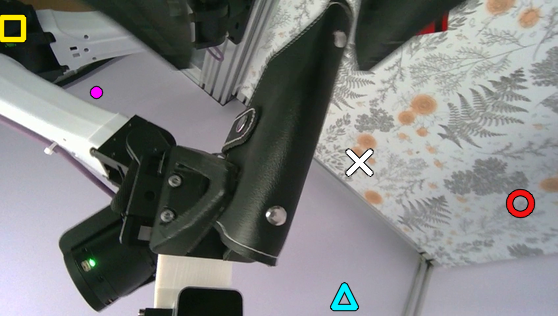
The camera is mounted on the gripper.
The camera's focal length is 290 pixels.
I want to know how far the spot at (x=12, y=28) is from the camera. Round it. ~0.32 m
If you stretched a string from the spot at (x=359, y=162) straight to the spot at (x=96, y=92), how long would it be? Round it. ~0.65 m
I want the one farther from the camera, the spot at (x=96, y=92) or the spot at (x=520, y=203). the spot at (x=96, y=92)
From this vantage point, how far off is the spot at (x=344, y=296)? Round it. ~0.68 m
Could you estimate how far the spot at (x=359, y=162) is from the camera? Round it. ~0.66 m
